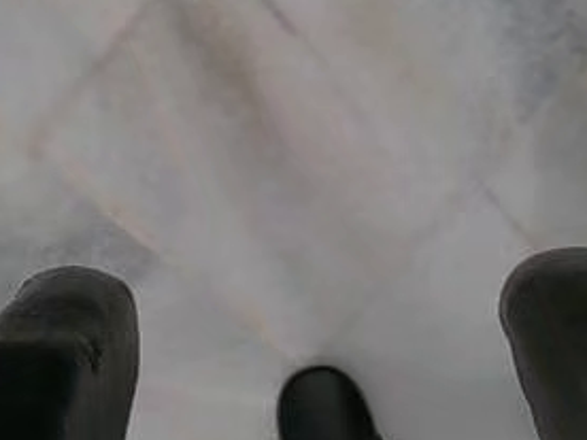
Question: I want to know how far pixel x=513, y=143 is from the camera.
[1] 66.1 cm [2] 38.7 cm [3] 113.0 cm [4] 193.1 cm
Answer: 1

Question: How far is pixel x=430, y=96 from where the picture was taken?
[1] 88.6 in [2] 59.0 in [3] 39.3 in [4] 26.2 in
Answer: 4

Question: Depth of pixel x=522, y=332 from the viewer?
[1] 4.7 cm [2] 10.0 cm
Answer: 2

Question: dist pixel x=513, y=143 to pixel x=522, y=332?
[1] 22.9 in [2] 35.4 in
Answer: 1

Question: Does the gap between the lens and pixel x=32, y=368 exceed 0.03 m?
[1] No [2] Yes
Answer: 2

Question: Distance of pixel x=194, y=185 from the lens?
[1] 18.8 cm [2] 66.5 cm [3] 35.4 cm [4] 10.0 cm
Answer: 2

